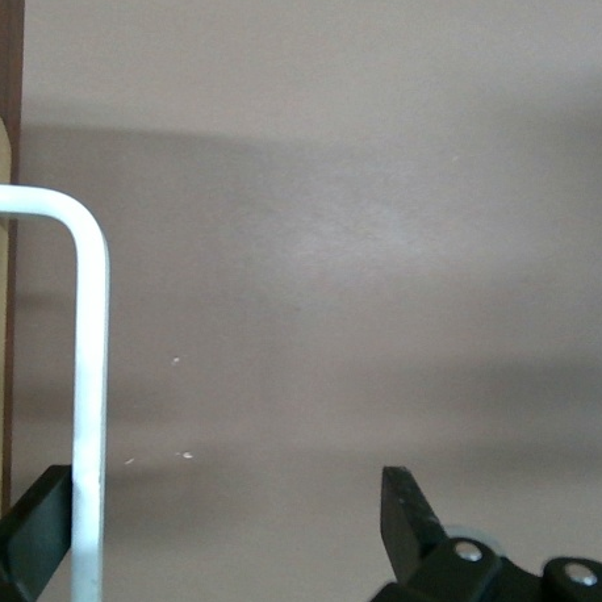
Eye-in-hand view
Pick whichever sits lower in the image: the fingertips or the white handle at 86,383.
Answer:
In the image, the fingertips appear lower than the white handle at 86,383.
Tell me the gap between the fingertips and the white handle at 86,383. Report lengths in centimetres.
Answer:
Around 6.4 centimetres to the white handle at 86,383.
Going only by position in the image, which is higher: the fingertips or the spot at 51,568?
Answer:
The fingertips are higher in the image.
